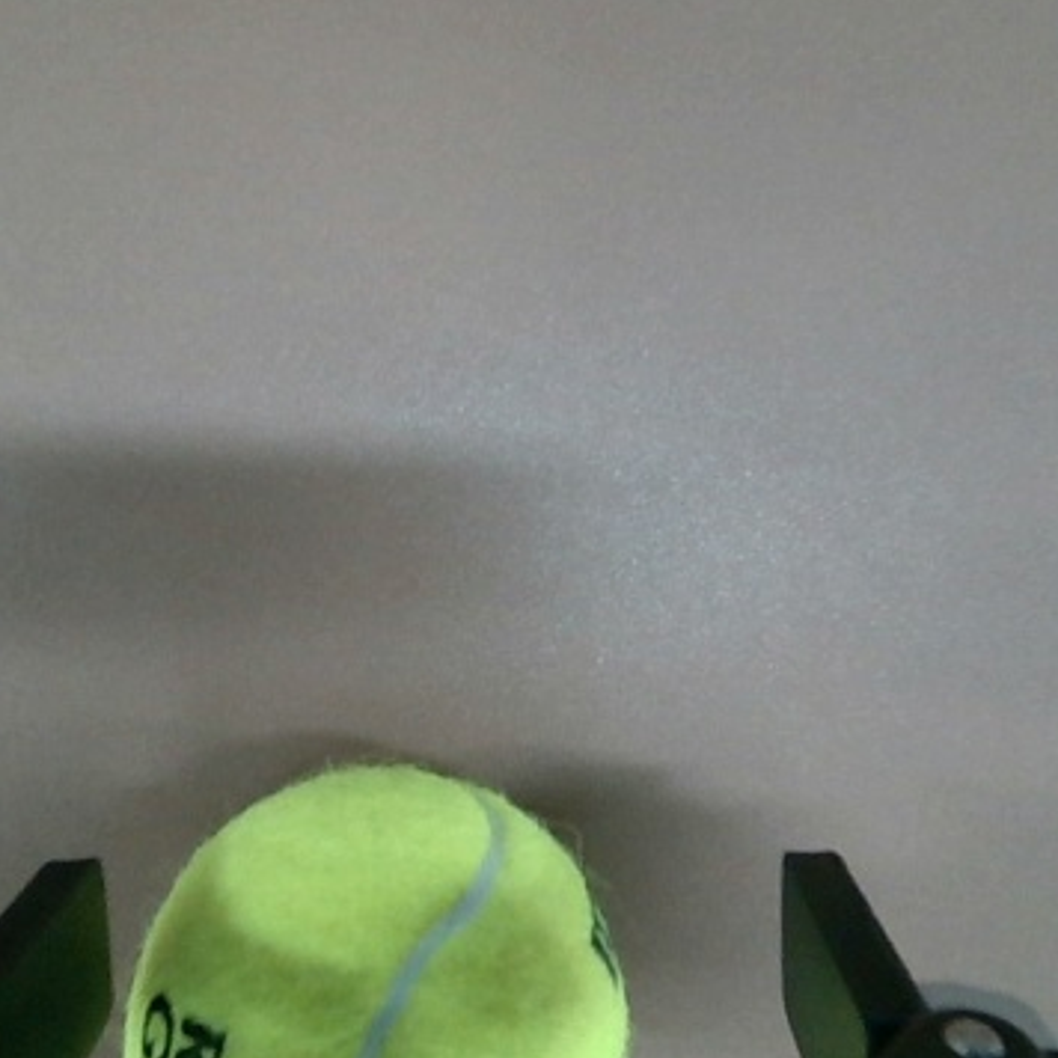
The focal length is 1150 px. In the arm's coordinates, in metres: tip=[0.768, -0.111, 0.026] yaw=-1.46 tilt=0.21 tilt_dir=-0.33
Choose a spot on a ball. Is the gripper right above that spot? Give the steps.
Ball: pixel (378, 982)
Spot straight below the gripper: (445, 877)
Gap right in the image ≈ -0.009 m
Gap up in the image ≈ -0.009 m
Image right, in the arm's axes = (cos(yaw), sin(yaw)) = (cos(-1.46), sin(-1.46)) = (0.111, -0.994)
Image up, in the arm's axes = (-sin(yaw), cos(yaw)) = (0.994, 0.111)
Move = gap right * image right + gap up * image up = -0.009 * (0.111, -0.994) + (-0.009) * (0.994, 0.111) = (-0.010, 0.008) m
Target = tip + move = (0.768, -0.111) + (-0.010, 0.008) = (0.758, -0.103) m
Length of the move = sqrt((-0.010)^2 + 0.008^2) = 0.013 m
Lined up (within 0.02 m)? 0.013 < 0.02, so yes
